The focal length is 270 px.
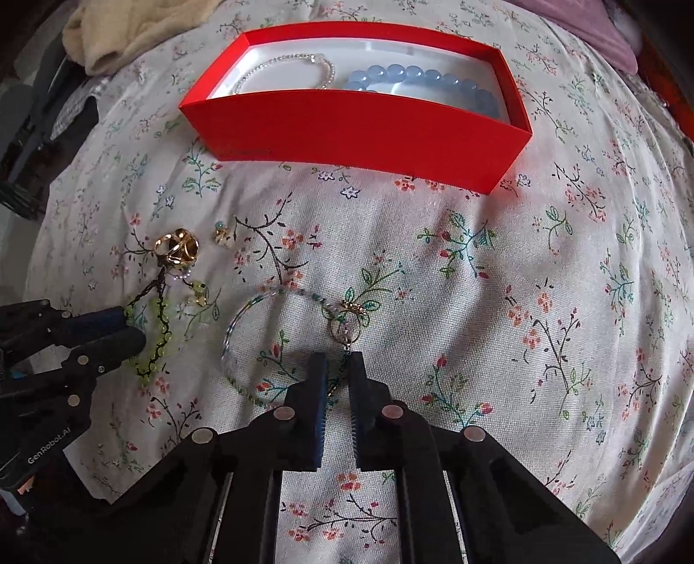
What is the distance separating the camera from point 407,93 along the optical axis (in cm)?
11.0

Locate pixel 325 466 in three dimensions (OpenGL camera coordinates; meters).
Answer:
(-0.006, -0.082, -0.107)

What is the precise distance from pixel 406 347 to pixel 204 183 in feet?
0.519

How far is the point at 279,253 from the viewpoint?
0.436ft

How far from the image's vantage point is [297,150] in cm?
13.5

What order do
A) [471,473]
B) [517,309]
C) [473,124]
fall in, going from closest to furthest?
[471,473] → [473,124] → [517,309]

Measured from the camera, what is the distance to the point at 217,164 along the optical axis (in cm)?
15.4

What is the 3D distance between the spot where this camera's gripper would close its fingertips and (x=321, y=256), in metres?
0.056

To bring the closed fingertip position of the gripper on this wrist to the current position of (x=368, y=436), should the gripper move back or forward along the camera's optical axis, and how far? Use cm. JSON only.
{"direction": "back", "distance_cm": 5.7}

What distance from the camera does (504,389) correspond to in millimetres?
104

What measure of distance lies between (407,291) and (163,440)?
16.3 centimetres

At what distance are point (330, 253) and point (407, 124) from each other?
7.3cm

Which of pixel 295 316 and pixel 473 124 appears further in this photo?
pixel 295 316

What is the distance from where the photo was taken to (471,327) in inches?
4.51

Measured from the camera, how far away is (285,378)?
0.389ft

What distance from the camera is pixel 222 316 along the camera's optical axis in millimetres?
130

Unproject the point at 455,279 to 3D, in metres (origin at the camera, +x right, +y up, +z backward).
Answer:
(0.056, 0.007, -0.120)

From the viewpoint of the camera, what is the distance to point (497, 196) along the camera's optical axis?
5.03 inches

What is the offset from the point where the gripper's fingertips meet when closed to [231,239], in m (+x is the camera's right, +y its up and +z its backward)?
(-0.061, 0.066, -0.009)

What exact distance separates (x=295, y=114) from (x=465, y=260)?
4.34 inches

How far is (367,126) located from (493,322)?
0.364 feet

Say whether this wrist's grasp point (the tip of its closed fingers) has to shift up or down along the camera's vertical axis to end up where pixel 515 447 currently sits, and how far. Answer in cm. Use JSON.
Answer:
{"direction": "down", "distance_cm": 4.1}

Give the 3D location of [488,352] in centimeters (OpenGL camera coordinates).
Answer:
(7.0, -2.8, -11.0)

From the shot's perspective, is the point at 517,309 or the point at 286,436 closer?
the point at 286,436

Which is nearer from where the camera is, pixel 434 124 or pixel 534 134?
pixel 434 124

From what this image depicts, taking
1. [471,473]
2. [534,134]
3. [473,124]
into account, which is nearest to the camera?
[471,473]

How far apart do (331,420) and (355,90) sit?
6.48 inches
